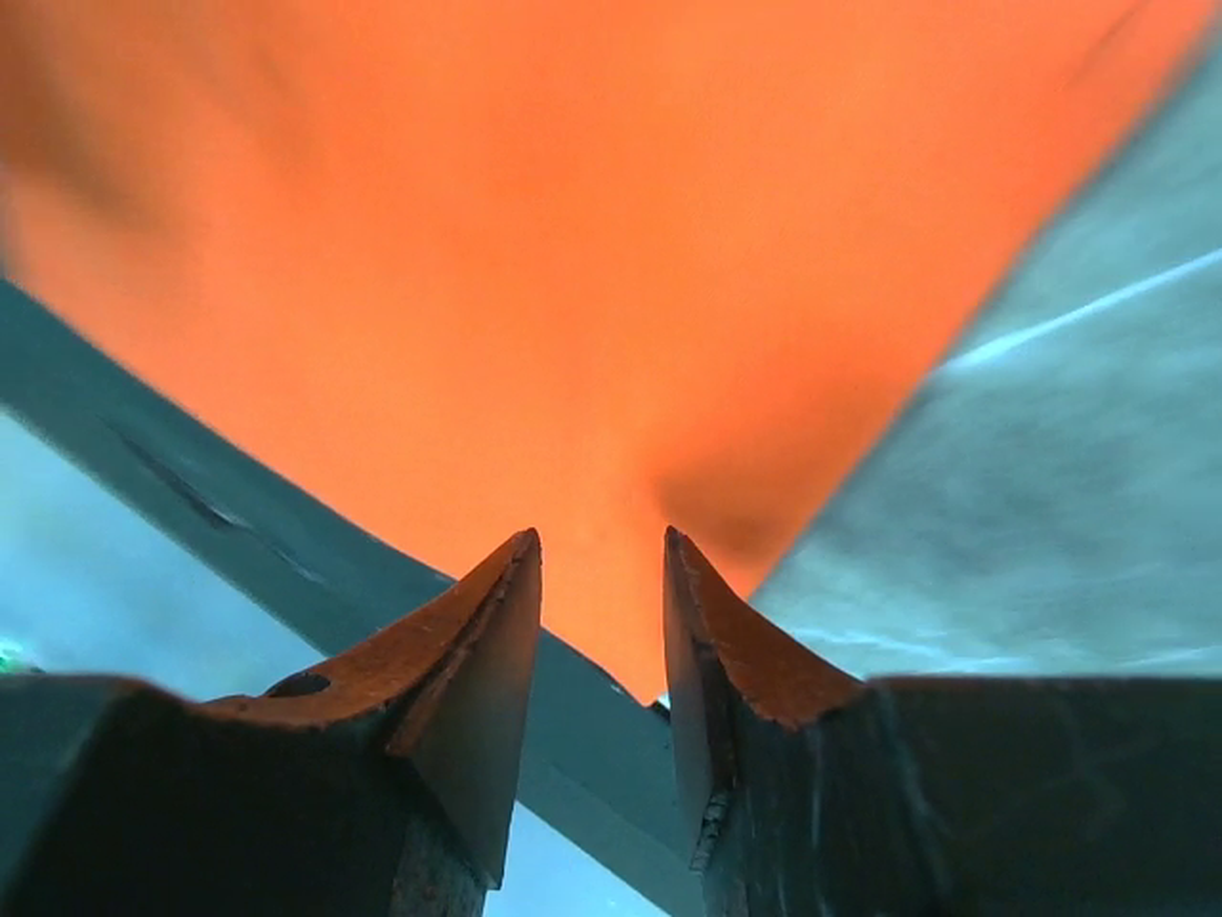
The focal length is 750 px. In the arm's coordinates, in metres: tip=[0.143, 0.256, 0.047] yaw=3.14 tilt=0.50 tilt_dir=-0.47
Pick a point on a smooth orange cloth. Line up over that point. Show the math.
Smooth orange cloth: pixel (596, 272)
Going straight down, the gripper lands at: (672, 450)
Gap right in the picture: about -0.018 m
Gap up in the picture: about 0.041 m
Picture right, in the arm's axes = (cos(yaw), sin(yaw)) = (cos(3.14), sin(3.14)) = (-1.000, 0.002)
Picture up, in the arm's axes = (-sin(yaw), cos(yaw)) = (-0.002, -1.000)
Move = gap right * picture right + gap up * picture up = -0.018 * (-1.000, 0.002) + 0.041 * (-0.002, -1.000) = (0.018, -0.041) m
Target = tip + move = (0.143, 0.256) + (0.018, -0.041) = (0.161, 0.215) m
Distance to move = sqrt(0.018^2 + (-0.041)^2) = 0.045 m
Lined up before moving (within 0.02 m)? 0.045 >= 0.02, so no
